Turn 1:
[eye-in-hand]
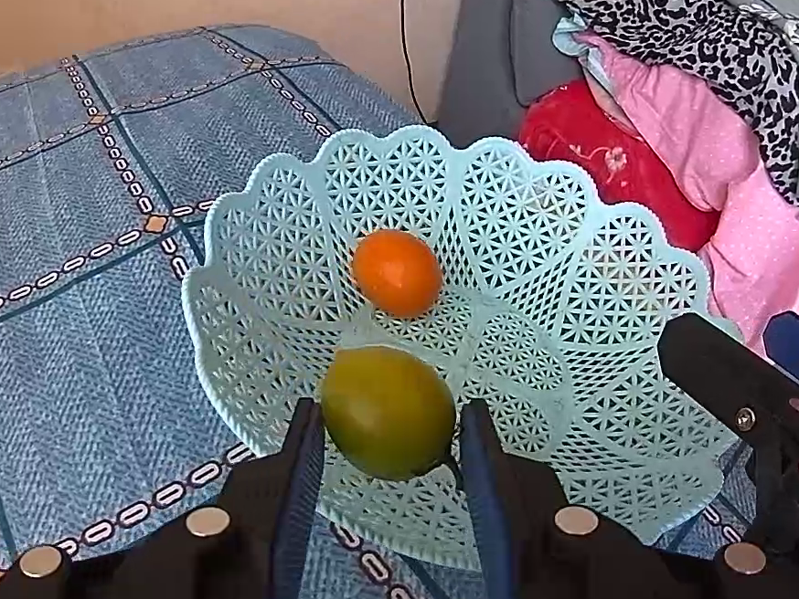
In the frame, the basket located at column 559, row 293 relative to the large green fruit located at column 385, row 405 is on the right.
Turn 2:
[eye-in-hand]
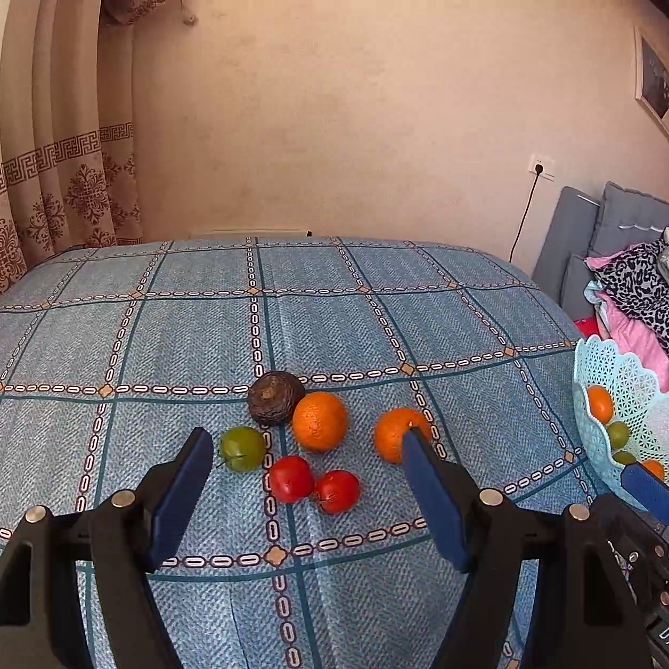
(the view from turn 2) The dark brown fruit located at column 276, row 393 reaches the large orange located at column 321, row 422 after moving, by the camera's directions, 1.2in to the right, 0.6in down and 1.0in back.
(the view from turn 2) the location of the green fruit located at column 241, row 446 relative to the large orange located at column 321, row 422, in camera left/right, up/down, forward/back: 1.9in to the left, 0.5in down and 0.3in back
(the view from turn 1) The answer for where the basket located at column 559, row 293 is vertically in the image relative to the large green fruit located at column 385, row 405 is up.
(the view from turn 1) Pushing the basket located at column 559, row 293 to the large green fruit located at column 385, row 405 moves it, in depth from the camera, closer
